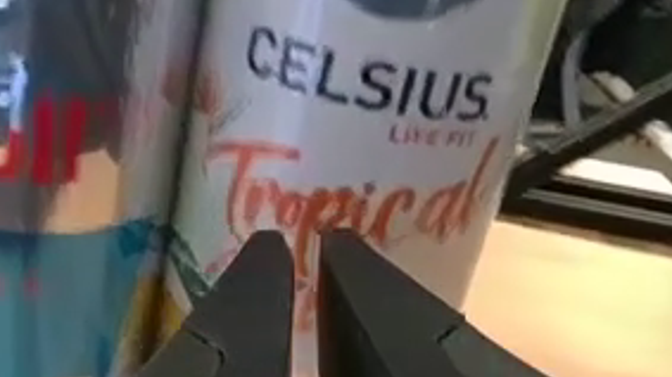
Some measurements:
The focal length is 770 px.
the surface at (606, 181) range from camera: 0.782 m
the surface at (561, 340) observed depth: 0.255 m
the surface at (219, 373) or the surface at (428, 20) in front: The surface at (219, 373)
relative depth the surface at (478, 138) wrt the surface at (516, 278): -0.165 m
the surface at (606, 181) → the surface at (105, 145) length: 0.726 m
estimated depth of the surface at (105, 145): 0.117 m
